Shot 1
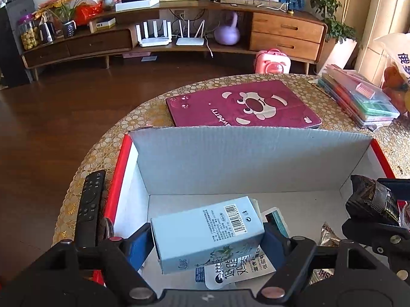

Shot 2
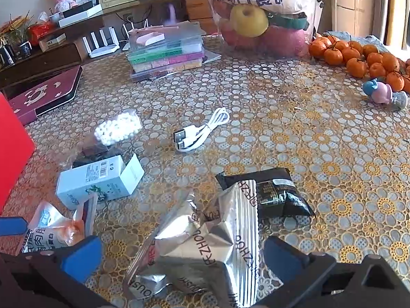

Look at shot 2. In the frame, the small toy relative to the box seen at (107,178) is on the right.
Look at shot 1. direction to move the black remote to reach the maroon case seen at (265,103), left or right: right
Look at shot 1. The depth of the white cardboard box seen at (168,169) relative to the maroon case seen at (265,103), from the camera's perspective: closer.
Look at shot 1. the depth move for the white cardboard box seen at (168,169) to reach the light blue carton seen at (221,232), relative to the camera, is closer
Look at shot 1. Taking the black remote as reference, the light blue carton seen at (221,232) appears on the right side in the photo.
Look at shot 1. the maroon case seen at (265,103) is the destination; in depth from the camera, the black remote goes farther
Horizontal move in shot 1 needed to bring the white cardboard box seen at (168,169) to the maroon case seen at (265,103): right.
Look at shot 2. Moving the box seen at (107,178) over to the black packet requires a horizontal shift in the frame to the right.
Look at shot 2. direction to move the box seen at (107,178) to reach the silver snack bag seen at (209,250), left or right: right
